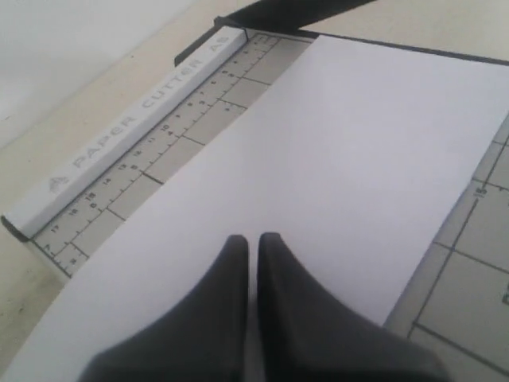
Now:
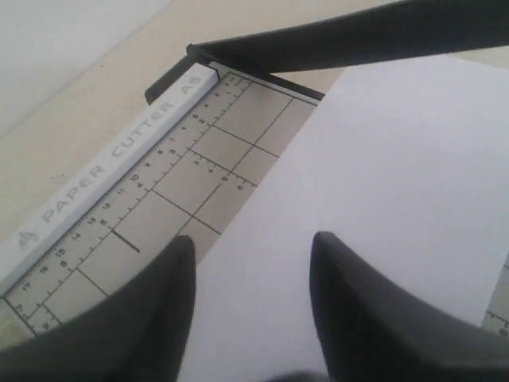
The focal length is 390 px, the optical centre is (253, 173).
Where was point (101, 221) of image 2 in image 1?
[132, 166]
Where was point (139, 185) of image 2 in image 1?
[170, 133]
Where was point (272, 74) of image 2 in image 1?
[301, 28]
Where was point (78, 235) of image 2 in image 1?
[108, 180]
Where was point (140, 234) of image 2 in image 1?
[171, 174]
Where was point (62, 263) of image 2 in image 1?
[92, 204]
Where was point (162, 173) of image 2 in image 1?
[192, 121]
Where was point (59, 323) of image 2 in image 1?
[86, 257]
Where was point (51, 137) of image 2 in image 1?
[84, 119]
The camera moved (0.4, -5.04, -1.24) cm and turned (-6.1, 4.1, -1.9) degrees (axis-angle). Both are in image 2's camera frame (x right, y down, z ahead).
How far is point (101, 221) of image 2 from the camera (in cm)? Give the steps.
Match in image 1: (132, 166)
Lens distortion: small
Corrected for the turn = (132, 166) rotated by (6.1, -4.1, 1.9) degrees = (100, 119)
Parallax in y = 119 - 221 = -102 px
Pixels from centre = 119 - 173 = -54 px
Depth = (focal length × move down - pixels from centre × move ahead) / parallax = (390 × (-5.04) - (-54) × (-1.24)) / (-102) = (-1965.6 - 66.96) / (-102) = -2032.56 / (-102) = 19.9 cm
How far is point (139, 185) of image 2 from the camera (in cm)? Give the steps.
Match in image 1: (170, 133)
Lens distortion: small
Corrected for the turn = (170, 133) rotated by (6.1, -4.1, 1.9) degrees = (141, 86)
Parallax in y = 86 - 185 = -99 px
Pixels from centre = 86 - 173 = -87 px
Depth = (focal length × move down - pixels from centre × move ahead) / parallax = (390 × (-5.04) - (-87) × (-1.24)) / (-99) = (-1965.6 - 107.88) / (-99) = -2073.48 / (-99) = 20.9 cm
